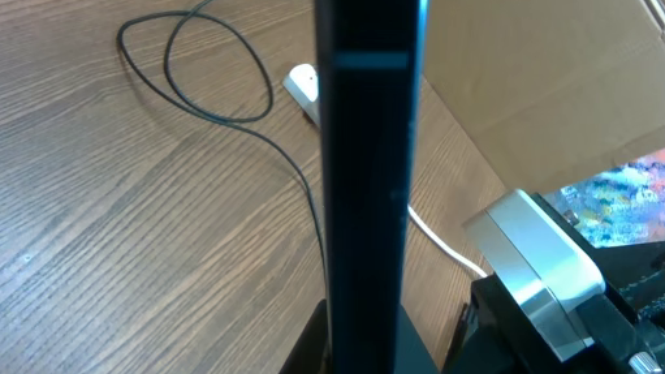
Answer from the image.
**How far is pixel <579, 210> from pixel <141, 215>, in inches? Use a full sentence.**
Between pixel <579, 210> and pixel <141, 215>, the distance is 37.9 inches.

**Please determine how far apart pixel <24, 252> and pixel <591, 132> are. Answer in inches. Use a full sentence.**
The direct distance between pixel <24, 252> and pixel <591, 132> works out to 37.9 inches.

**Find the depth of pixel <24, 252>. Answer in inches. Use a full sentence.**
Pixel <24, 252> has a depth from the camera of 15.1 inches.

